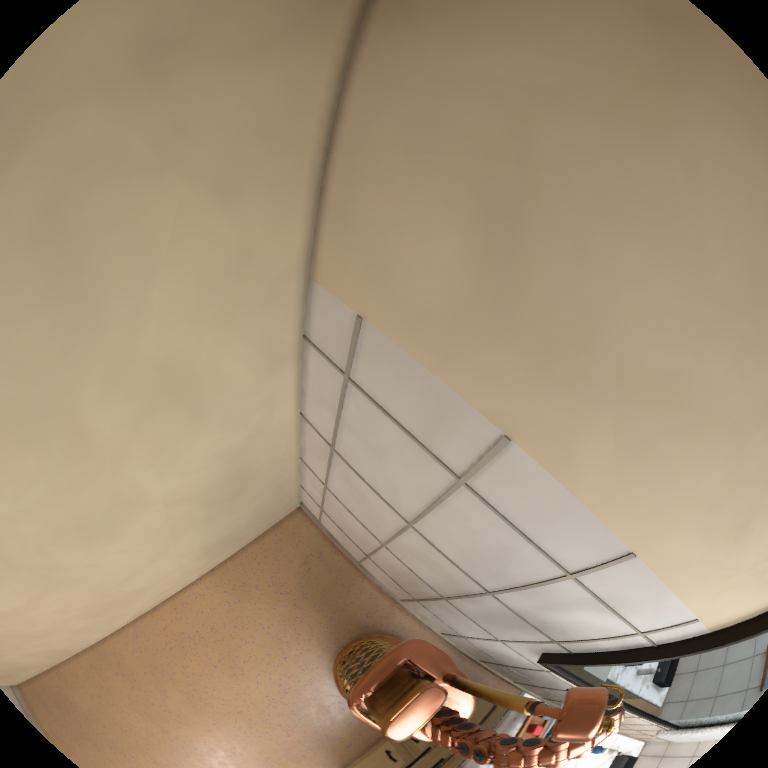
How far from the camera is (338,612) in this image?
1.54 m

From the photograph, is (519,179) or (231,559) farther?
(231,559)

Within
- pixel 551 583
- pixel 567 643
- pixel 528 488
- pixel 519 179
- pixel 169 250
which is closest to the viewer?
pixel 519 179

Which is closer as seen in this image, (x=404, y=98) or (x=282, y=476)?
(x=404, y=98)

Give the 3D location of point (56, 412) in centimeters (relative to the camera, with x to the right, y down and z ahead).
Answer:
(-66.4, 5.8, 32.9)

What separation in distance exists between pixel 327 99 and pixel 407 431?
763 millimetres

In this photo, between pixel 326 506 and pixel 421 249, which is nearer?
pixel 421 249

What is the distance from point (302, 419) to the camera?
116.4 centimetres

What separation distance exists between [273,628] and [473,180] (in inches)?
90.49

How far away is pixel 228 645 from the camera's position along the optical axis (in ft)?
3.87

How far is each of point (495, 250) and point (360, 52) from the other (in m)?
0.48

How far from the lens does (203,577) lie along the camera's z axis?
4.721 feet

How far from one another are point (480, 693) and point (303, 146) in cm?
148.7

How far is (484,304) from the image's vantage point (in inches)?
16.98

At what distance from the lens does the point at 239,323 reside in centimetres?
63.5

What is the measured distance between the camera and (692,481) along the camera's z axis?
26.5 cm

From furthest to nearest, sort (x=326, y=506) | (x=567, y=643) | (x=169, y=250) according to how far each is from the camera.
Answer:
1. (x=326, y=506)
2. (x=567, y=643)
3. (x=169, y=250)

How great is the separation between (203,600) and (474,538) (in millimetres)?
1873

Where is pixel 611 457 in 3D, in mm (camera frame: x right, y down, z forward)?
(371, 120, 371)

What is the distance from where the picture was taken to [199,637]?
1142 mm

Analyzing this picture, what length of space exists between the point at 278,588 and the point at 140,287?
6.420ft

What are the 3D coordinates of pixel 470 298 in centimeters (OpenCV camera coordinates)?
(13.8, -13.6, 44.4)

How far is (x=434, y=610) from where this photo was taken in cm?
129.8
